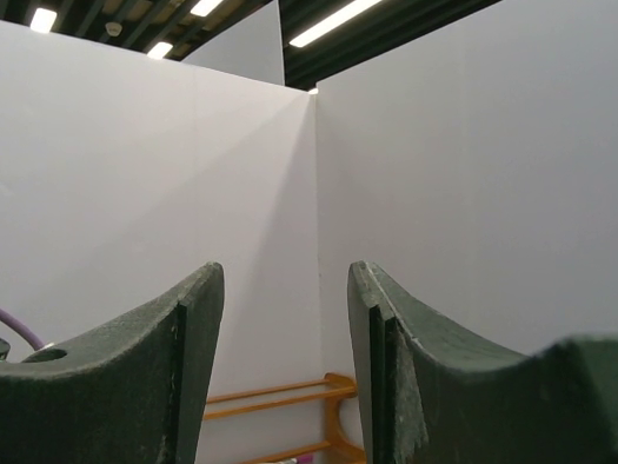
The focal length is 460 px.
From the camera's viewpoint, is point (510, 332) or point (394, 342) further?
point (510, 332)

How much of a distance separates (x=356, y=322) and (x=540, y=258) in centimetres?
65.0

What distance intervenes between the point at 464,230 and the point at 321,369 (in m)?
0.472

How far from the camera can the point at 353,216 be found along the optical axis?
0.998m

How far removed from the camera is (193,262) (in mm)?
898

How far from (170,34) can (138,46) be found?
0.284 meters

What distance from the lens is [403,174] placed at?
0.897 metres

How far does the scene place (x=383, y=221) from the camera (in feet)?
3.062

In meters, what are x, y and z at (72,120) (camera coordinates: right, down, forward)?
(-0.409, -0.192, 0.792)

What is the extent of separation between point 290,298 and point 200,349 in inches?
36.00

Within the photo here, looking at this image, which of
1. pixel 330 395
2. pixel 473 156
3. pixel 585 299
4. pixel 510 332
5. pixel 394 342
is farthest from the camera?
pixel 330 395

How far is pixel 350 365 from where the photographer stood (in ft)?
3.263

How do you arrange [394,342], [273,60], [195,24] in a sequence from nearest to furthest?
[394,342], [273,60], [195,24]

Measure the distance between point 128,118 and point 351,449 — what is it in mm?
788

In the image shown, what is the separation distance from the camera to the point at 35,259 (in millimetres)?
743

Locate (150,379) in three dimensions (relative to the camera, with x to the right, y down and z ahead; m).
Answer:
(-0.026, 0.024, 0.076)

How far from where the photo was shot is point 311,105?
1096 mm

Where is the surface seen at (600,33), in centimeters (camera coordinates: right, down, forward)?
(41.2, -28.0, 63.4)

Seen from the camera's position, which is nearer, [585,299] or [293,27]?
[585,299]

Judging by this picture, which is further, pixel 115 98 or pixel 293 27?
pixel 293 27

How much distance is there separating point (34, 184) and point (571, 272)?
840 millimetres

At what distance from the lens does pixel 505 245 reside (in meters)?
0.738

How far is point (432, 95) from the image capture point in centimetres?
85.0
